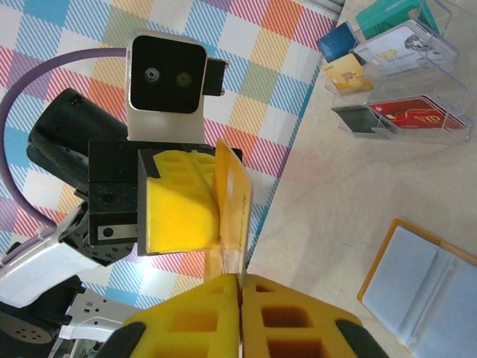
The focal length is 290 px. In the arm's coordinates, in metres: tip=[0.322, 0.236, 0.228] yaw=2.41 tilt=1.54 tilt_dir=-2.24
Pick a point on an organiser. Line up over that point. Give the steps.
Organiser: pixel (441, 77)
Spot straight below the gripper: right of the image
Offset right in the image ≈ 0.096 m (as if seen from straight overhead; perspective puts the point's pixel left of the landing spot)
Offset up in the image ≈ 0.231 m
Image right, in the arm's axes = (cos(yaw), sin(yaw)) = (cos(2.41), sin(2.41)) = (-0.744, 0.668)
Image up, in the arm's axes = (-sin(yaw), cos(yaw)) = (-0.668, -0.744)
Move = offset right · image right + offset up · image up = 0.096 · (-0.744, 0.668) + 0.231 · (-0.668, -0.744) = (-0.226, -0.108) m
New position = tip + move = (0.322, 0.236) + (-0.226, -0.108) = (0.096, 0.128) m
Length of the move = √((-0.226)² + (-0.108)²) = 0.250 m
Lined up to begin with (within 0.02 m)? 0.250 ≥ 0.02, so no
